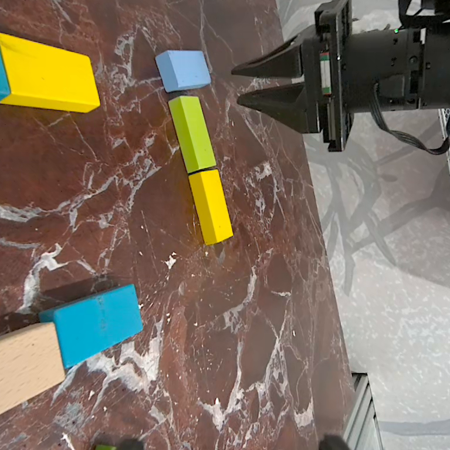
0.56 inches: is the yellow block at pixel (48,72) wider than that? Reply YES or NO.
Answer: YES.
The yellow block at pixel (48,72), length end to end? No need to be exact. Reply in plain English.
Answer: End to end, the yellow block at pixel (48,72) spans about 2 inches.
